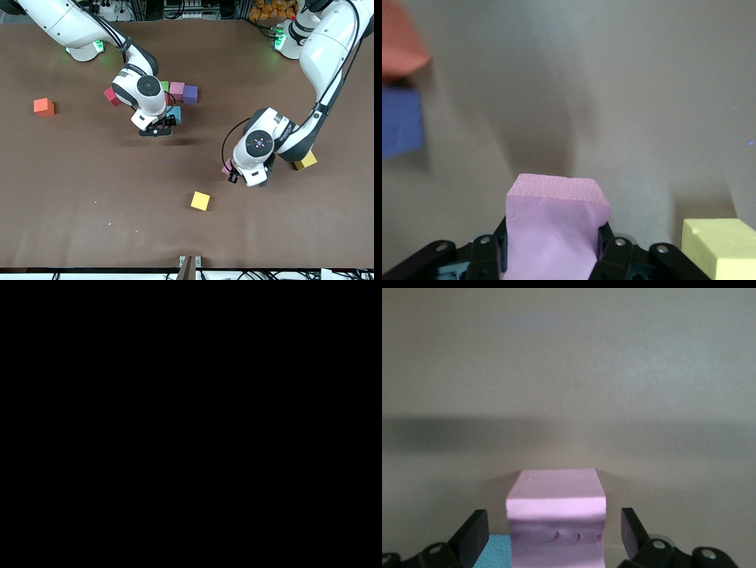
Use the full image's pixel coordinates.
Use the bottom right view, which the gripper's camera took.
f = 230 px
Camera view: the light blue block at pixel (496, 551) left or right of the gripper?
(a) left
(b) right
a
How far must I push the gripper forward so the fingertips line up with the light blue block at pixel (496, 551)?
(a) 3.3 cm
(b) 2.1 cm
a
